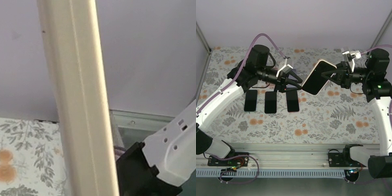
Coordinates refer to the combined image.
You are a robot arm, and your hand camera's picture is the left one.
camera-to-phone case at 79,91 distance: 8 centimeters
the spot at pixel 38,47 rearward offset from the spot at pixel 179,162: 24 centimeters
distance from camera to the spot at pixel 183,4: 70 centimeters
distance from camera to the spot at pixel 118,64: 75 centimeters
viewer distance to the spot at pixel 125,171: 48 centimeters
